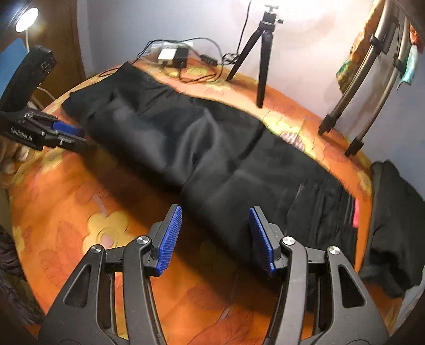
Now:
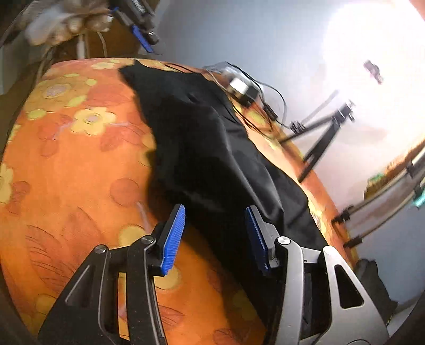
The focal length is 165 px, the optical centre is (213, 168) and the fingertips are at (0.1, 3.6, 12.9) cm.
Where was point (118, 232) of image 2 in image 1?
[87, 224]
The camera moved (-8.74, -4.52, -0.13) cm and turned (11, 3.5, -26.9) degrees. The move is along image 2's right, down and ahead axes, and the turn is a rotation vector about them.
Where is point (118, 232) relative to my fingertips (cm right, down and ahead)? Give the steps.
Match in image 1: (87, 224)
Lens distortion: too large to triangulate
Depth: about 12.4 cm
Right of the camera: about -8.7 cm
Down from the camera: about 5.9 cm
Offset = (right, down, depth) - fingertips = (-8.7, 5.9, 12.4) - (0.1, 3.6, 12.9) = (-8.8, 2.3, -0.5) cm
Is that point where the fingertips would close? no
